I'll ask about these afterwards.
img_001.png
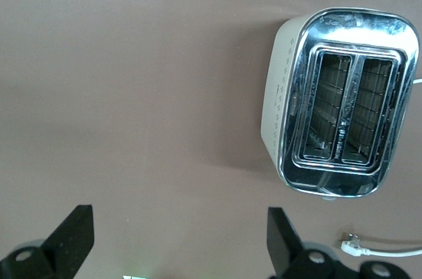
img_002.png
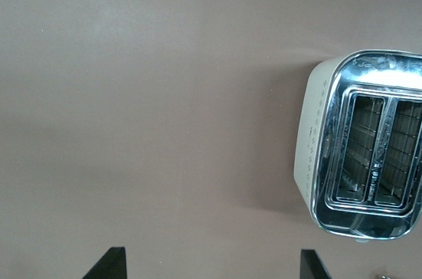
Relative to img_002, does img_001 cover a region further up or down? down
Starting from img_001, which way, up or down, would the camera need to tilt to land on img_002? up
